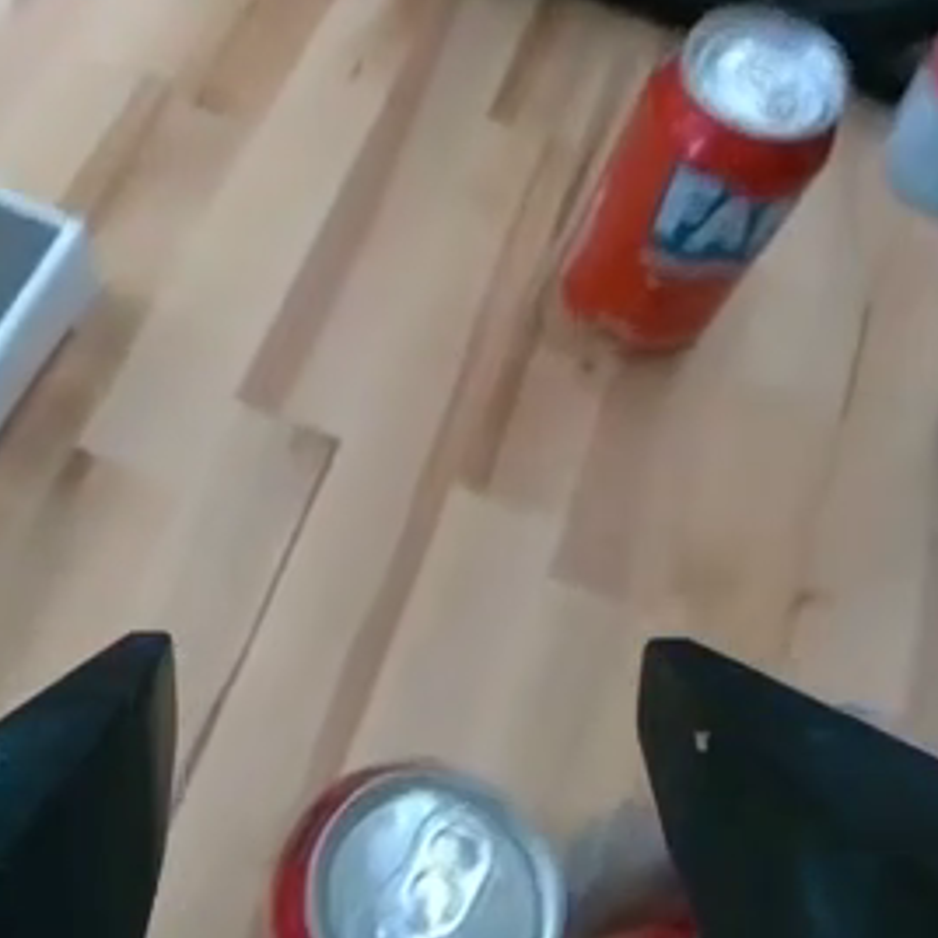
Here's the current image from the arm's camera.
1. I'm curious how wide the orange can is. Give it in centimeters.
I'd estimate 6.2 cm.
2. how long the orange can is? Give it in centimeters.
Probably 12.7 cm.
